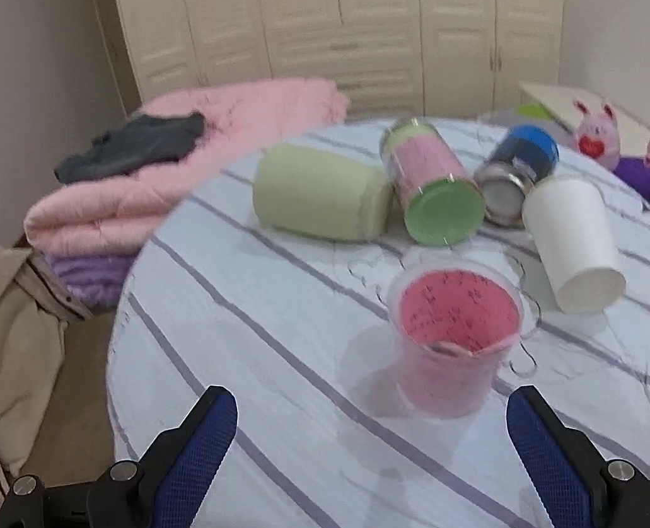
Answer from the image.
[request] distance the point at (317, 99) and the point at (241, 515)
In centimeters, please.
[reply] 134.7 centimeters
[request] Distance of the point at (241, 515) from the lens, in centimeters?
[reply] 16.7 centimeters
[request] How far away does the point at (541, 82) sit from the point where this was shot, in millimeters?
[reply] 1745 millimeters
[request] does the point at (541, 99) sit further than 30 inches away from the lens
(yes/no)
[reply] yes
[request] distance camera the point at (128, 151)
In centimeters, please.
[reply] 97.6 centimeters
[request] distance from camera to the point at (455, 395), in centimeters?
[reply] 17.6 centimeters
